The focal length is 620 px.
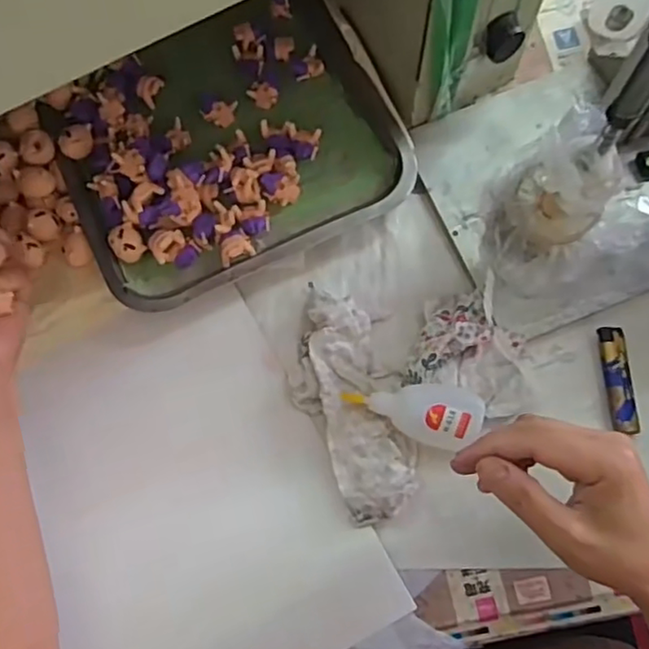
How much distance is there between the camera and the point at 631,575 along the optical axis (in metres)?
0.326

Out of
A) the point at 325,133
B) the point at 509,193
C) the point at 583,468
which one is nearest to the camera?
the point at 583,468

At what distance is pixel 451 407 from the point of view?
43.9 cm

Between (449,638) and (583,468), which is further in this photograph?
(449,638)

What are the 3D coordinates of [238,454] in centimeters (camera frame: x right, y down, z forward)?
(-6.7, 10.1, 47.4)

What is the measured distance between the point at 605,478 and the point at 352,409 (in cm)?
18.0

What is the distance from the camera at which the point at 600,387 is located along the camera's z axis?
0.468 m

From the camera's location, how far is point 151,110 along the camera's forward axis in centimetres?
53.8

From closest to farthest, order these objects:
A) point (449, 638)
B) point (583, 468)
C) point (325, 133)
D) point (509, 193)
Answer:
point (583, 468) < point (449, 638) < point (509, 193) < point (325, 133)

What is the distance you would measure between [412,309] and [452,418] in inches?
3.86

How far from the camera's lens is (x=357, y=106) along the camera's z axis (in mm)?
535

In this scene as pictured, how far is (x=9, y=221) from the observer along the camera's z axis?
0.493 metres

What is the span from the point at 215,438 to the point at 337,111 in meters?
0.289

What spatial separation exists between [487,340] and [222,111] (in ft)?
0.947

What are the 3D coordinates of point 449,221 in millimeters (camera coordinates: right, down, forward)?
(101, -82, 507)

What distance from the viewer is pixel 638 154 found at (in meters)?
0.508

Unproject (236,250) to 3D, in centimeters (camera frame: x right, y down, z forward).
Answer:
(-6.8, -5.7, 47.9)

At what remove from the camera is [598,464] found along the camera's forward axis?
32.8 centimetres

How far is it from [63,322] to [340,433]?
0.763ft

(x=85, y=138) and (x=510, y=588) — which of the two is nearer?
(x=510, y=588)

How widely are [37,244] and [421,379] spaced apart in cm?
32.2

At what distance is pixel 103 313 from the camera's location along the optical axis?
48.6 cm
